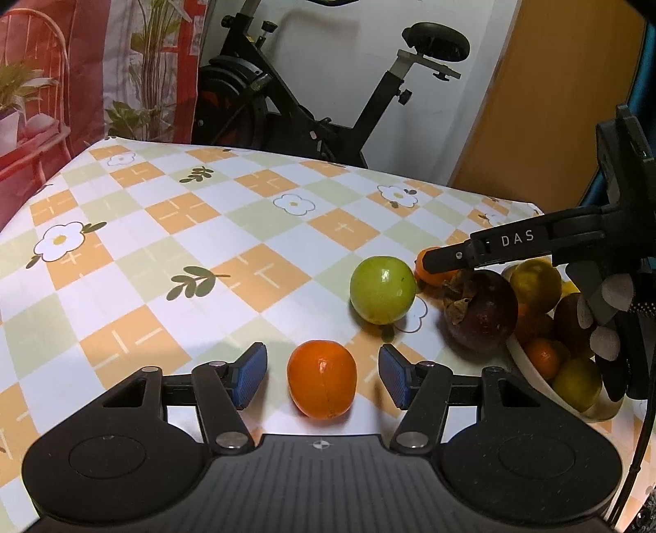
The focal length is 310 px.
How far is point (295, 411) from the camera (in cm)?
15.8
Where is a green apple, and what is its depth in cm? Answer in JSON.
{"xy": [383, 287], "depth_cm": 19.4}
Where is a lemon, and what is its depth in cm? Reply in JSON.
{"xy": [536, 282], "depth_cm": 23.5}
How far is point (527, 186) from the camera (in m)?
0.567
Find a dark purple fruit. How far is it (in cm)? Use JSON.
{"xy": [481, 302], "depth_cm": 18.9}
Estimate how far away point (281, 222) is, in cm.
28.5
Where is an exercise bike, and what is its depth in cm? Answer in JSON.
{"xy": [235, 85], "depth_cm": 90.1}
